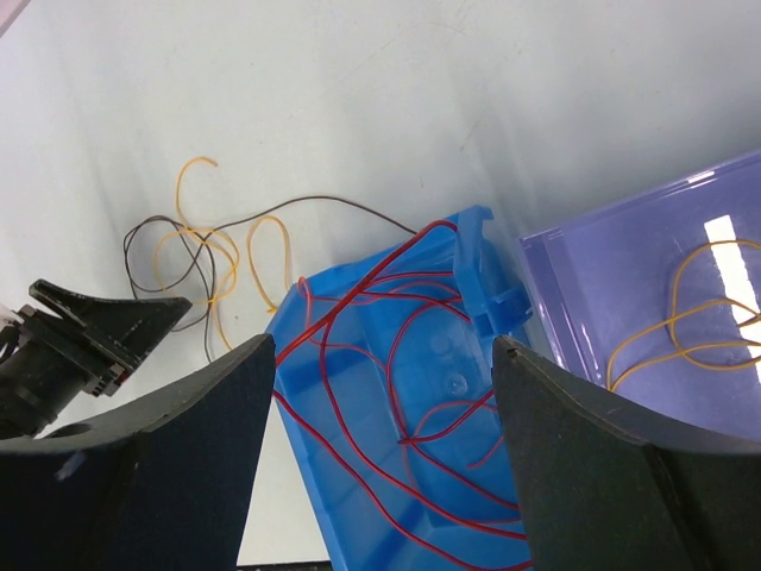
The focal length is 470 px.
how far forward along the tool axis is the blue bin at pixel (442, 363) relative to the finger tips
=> Roughly 10.1 cm.
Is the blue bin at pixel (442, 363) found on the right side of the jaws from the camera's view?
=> yes
